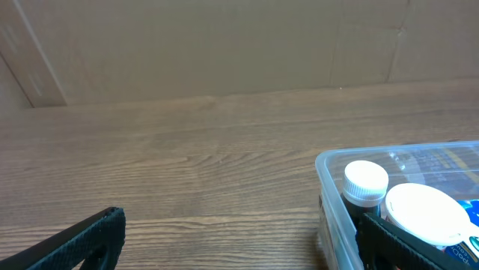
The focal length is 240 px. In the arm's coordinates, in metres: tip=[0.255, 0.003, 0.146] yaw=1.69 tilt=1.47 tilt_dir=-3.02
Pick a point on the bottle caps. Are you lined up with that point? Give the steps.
Bottle caps: pixel (366, 182)
Going straight down, the gripper lands: below the picture
Gap right in the picture ≈ 0.087 m
Gap up in the picture ≈ 0.064 m
Picture right, in the arm's axes = (cos(yaw), sin(yaw)) = (cos(1.69), sin(1.69)) = (-0.119, 0.993)
Picture up, in the arm's axes = (-sin(yaw), cos(yaw)) = (-0.993, -0.119)
Move = gap right × picture right + gap up × picture up = 0.087 × (-0.119, 0.993) + 0.064 × (-0.993, -0.119) = (-0.074, 0.079) m
New position = tip + move = (0.255, 0.003) + (-0.074, 0.079) = (0.181, 0.082) m
Length of the move = √((-0.074)² + 0.079²) = 0.108 m
Lined up (within 0.02 m)? 0.108 ≥ 0.02, so no
